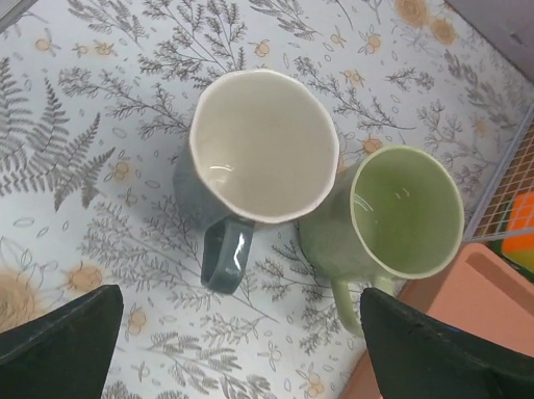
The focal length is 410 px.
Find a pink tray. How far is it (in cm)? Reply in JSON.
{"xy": [479, 295], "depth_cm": 35.3}
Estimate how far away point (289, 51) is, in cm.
35.4
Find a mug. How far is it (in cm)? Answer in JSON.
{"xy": [257, 163], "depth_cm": 27.5}
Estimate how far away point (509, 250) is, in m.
0.343
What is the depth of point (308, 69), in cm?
35.7
